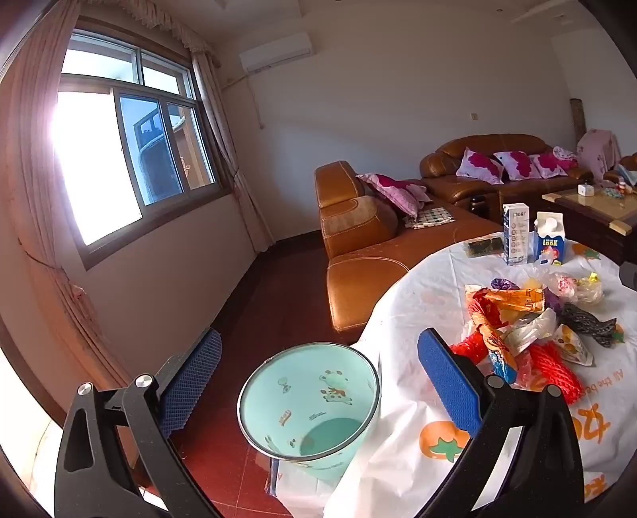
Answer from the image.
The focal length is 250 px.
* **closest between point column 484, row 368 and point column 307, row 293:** Point column 484, row 368.
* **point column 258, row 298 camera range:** 203 cm.
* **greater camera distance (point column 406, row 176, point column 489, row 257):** Point column 406, row 176.
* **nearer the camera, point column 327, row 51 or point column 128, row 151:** Point column 128, row 151.
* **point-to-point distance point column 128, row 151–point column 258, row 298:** 154 cm.
